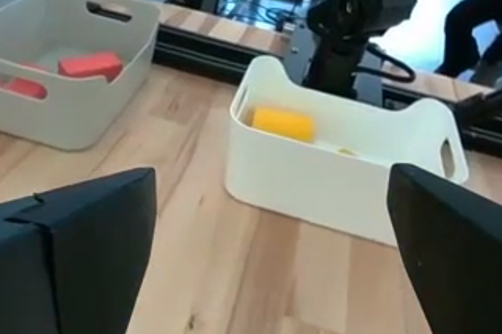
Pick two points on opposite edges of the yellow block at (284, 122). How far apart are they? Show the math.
Actual size ≈ 6.8 cm
Opposite edges: (252, 114), (314, 131)
Apparent size = √((314 − 252)² + (131 − 114)²) = 64 px
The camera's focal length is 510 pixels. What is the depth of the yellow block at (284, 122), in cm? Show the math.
Distance = focal length × actual size / apparent size = 510 × 6.8 / 64 = 54.2 cm
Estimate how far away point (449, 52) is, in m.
2.540
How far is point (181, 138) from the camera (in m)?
0.519
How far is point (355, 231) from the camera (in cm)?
43.8
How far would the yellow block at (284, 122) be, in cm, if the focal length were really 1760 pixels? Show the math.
Distance = focal length × actual size / apparent size = 1760 × 6.8 / 64 = 187.0 cm
